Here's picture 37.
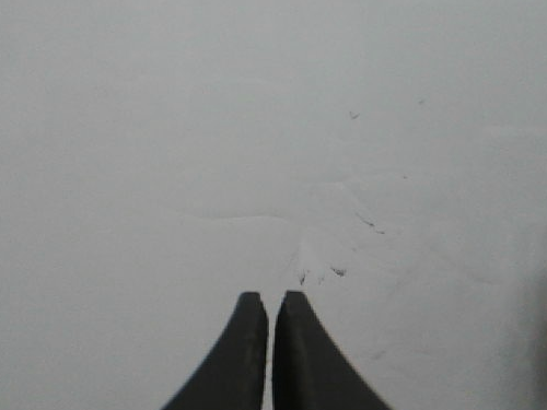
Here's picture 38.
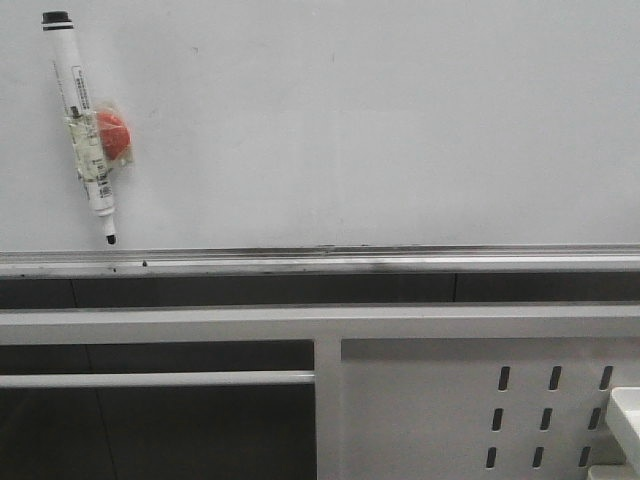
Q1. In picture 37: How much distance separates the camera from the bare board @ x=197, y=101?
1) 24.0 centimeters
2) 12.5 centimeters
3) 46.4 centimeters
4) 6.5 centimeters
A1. 1)

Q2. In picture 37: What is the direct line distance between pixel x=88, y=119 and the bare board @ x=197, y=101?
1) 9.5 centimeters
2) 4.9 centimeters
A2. 2)

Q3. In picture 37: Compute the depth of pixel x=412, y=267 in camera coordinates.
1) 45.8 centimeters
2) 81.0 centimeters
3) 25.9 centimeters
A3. 3)

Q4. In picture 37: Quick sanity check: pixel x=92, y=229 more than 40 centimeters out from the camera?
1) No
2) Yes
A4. 1)

